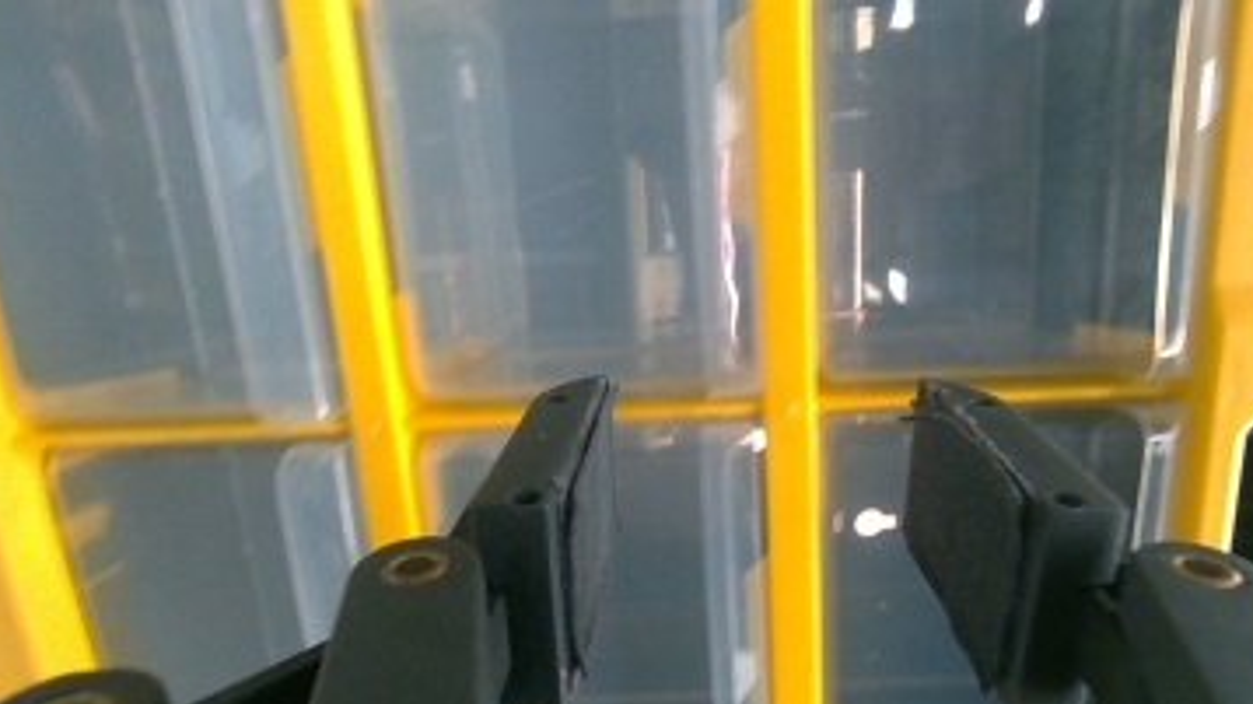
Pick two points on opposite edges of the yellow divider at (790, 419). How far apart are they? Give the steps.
Actual size ~ 1.3 cm
Edges: (763, 420), (819, 419)
Size in the image = sqrt((819 - 763)**2 + (420 - 419)**2) = 56 px
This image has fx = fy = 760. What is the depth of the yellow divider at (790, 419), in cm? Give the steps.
Distance = focal length * actual size / size in the image = 760 * 1.3 / 56 = 17.6 cm
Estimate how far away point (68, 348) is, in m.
0.173
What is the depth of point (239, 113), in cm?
15.4
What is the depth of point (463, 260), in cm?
17.1
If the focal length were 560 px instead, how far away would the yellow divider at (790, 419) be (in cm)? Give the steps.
Distance = focal length * actual size / size in the image = 560 * 1.3 / 56 = 13.0 cm
